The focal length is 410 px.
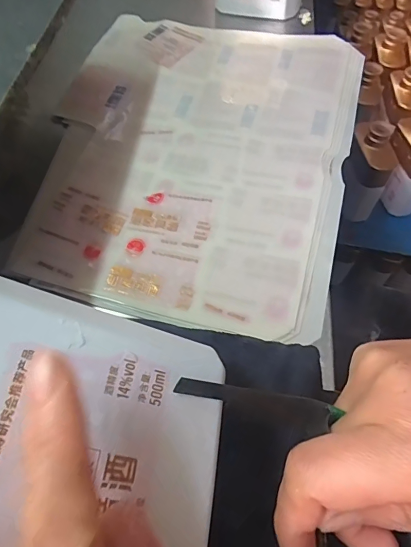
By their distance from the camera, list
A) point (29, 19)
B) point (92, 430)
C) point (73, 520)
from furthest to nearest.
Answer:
1. point (29, 19)
2. point (92, 430)
3. point (73, 520)

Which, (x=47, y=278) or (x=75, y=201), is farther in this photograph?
(x=75, y=201)

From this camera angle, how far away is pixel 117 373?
135 millimetres

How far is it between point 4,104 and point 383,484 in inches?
11.79

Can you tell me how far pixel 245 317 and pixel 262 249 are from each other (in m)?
0.063

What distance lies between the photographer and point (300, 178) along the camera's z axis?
38.2 centimetres

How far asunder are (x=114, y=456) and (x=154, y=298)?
0.681ft

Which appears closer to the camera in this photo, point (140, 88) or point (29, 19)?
point (29, 19)

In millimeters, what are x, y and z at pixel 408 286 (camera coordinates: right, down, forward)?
(409, 26, 823)

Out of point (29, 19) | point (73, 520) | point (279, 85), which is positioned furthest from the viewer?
point (279, 85)

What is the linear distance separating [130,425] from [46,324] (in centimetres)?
4.2

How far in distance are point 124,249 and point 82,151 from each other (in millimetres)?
132

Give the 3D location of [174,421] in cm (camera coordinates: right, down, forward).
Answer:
(-1.0, 5.0, 13.9)

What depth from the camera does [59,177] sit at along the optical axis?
39.3cm

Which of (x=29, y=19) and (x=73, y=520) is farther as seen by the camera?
(x=29, y=19)

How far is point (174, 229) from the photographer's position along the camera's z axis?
1.192ft

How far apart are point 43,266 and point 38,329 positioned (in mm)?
230

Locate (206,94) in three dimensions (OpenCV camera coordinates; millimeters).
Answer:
(1, -201, 454)

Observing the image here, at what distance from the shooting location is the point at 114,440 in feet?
0.418

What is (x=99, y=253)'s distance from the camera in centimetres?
35.2

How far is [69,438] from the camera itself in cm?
9.8

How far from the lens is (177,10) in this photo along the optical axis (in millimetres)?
541

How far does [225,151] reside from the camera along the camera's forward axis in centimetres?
40.8
